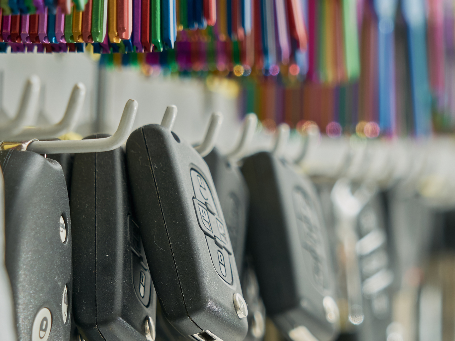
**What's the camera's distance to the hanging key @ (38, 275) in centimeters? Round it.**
Looking through the camera, the hanging key @ (38, 275) is about 26 centimeters away.

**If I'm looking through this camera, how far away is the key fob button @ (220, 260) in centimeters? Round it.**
The distance from the camera to the key fob button @ (220, 260) is 29 centimeters.

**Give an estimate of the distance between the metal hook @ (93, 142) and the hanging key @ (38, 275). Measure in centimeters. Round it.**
The straight-line distance between the metal hook @ (93, 142) and the hanging key @ (38, 275) is 4 centimeters.

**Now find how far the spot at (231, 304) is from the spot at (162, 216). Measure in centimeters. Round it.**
The actual distance between the spot at (162, 216) and the spot at (231, 304) is close to 3 centimeters.

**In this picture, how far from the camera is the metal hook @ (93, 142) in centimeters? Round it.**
The metal hook @ (93, 142) has a depth from the camera of 27 centimeters.

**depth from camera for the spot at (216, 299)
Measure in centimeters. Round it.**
From the lens, the spot at (216, 299) is about 28 centimeters away.

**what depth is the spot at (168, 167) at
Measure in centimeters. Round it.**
The camera is separated from the spot at (168, 167) by 28 centimeters.

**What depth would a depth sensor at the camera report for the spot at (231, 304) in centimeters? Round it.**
Relative to the camera, the spot at (231, 304) sits at a depth of 29 centimeters.

